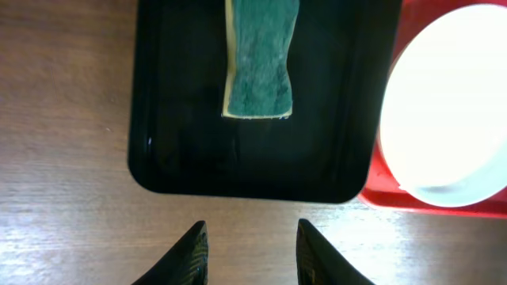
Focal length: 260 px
<question>If the red tray at 381,194 were knocked straight sideways toward the farther of the photo's left and right edges, which edge would it head for, right or left?</question>
<answer>Left.</answer>
<question>Before grasping, the arm should get the red tray at 381,194 into the image centre. Should the camera yaw right or left?</question>
<answer>Right.</answer>
